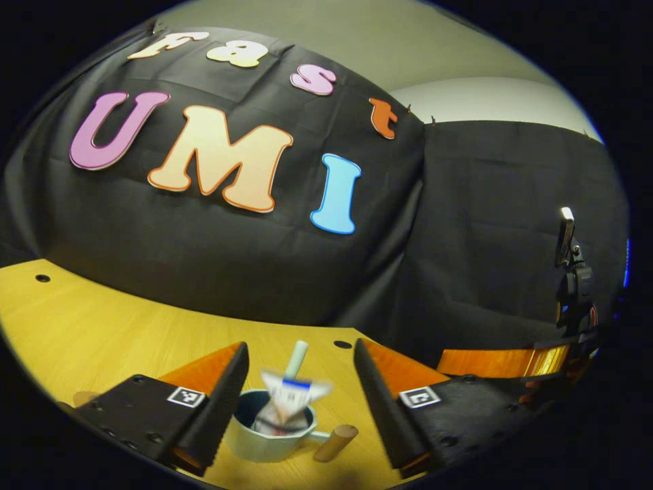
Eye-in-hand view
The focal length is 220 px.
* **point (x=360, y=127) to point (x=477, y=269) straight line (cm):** 70.3
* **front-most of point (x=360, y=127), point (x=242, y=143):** point (x=242, y=143)
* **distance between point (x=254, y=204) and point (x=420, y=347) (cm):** 72.9
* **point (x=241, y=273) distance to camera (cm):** 55.1
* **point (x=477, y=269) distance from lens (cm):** 56.8
